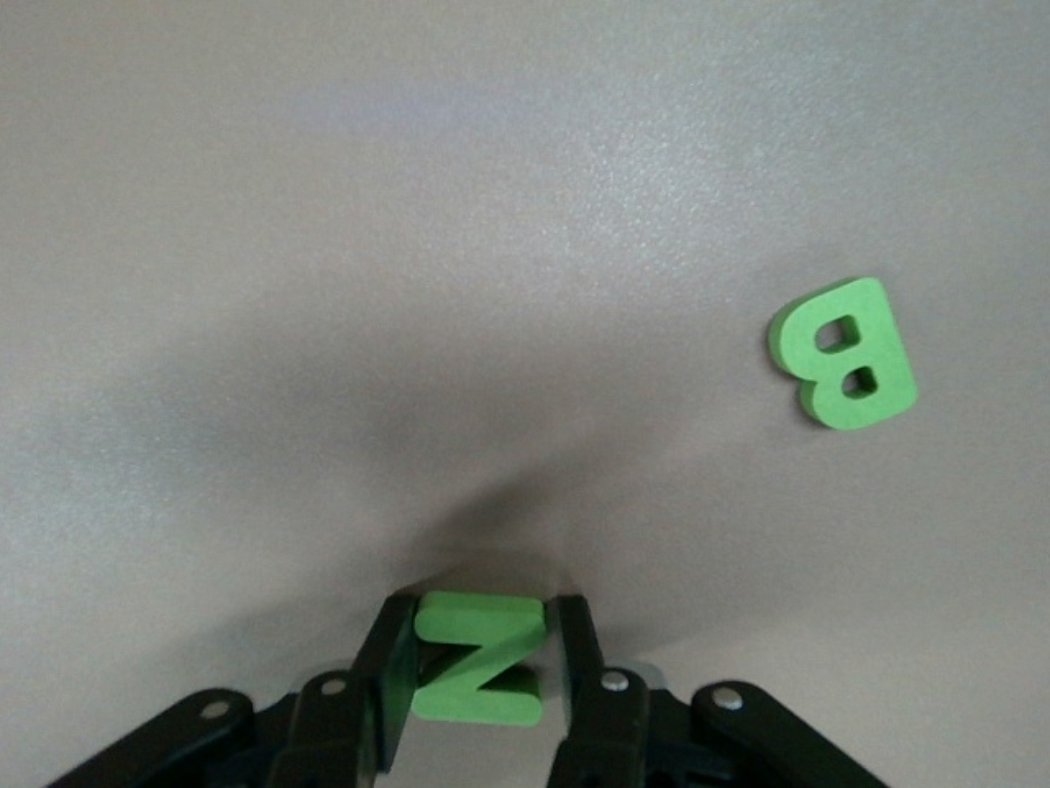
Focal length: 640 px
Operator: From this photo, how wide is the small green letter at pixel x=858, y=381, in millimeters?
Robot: 23 mm
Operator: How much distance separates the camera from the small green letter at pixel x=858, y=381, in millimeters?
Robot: 142 mm
